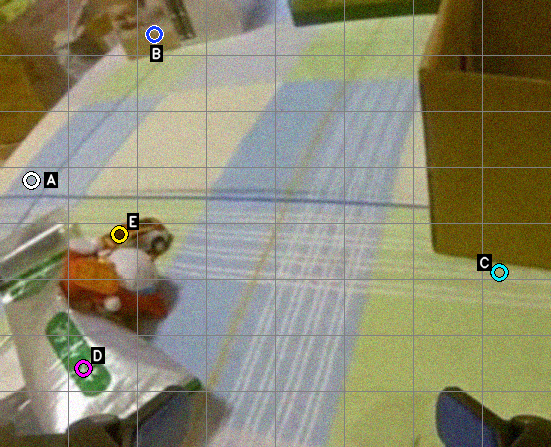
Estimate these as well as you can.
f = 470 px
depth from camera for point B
approx. 625 mm

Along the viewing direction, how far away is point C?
approx. 263 mm

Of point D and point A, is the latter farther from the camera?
yes

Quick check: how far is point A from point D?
approx. 350 mm

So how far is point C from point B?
approx. 555 mm

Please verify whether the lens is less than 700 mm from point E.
yes

